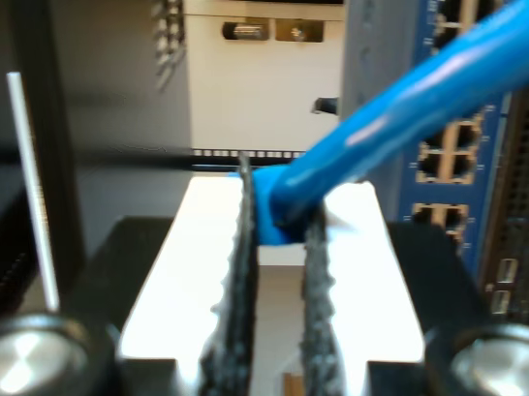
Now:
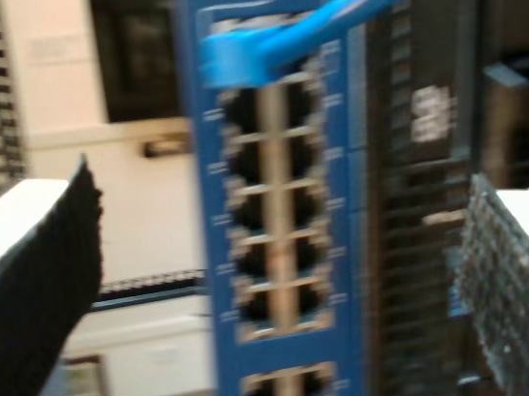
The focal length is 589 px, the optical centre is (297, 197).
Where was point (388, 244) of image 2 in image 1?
[522, 138]
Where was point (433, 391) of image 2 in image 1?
[525, 232]
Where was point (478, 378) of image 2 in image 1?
out of view
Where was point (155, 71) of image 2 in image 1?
out of view
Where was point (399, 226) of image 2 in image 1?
out of view
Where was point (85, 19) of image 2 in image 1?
out of view
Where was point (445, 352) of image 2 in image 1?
out of view
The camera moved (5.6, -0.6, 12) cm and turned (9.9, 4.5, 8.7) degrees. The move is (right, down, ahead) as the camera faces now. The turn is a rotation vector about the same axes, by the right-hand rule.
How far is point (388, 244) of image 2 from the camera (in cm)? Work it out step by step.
Same point in image 1: (522, 138)
Lens distortion: small
Without the rotation = (522, 138) rotated by (-9.9, -4.5, -8.7) degrees = (466, 211)
Shift in x = 466 − 388 = 78 px
Pixels from centre = 466 − 297 = 169 px
Depth = (focal length × move right − pixels from centre × move ahead) / shift = (589 × 5.6 − 169 × 12) / 78 = (3298.4 − 2028) / 78 = 1270.4 / 78 = 16.3 cm
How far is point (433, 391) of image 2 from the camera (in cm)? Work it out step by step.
Same point in image 1: (525, 232)
Lens distortion: small
Without the rotation = (525, 232) rotated by (-9.9, -4.5, -8.7) degrees = (488, 302)
Shift in y = 302 − 391 = -89 px
Pixels from centre = 302 − 197 = 105 px
Depth = (focal length × move down − pixels from centre × move ahead) / shift = (589 × (-0.6) − 105 × 12) / (-89) = (-353.4 − 1260) / (-89) = -1613.4 / (-89) = 18.1 cm
